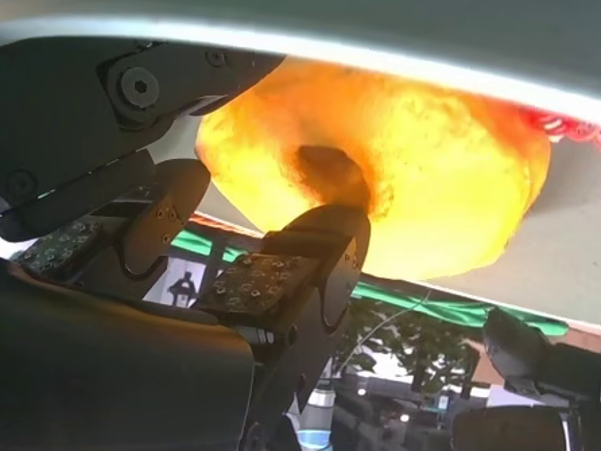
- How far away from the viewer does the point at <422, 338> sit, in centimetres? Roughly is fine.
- It's 412 centimetres away.
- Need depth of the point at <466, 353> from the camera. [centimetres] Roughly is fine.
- 402 centimetres from the camera.
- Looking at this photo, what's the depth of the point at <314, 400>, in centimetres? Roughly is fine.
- Roughly 121 centimetres from the viewpoint.
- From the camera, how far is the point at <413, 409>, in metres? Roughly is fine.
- About 5.77 metres from the camera.
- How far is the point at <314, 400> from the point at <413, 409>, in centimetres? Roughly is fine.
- 495 centimetres or so.
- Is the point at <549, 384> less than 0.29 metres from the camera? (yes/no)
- Yes
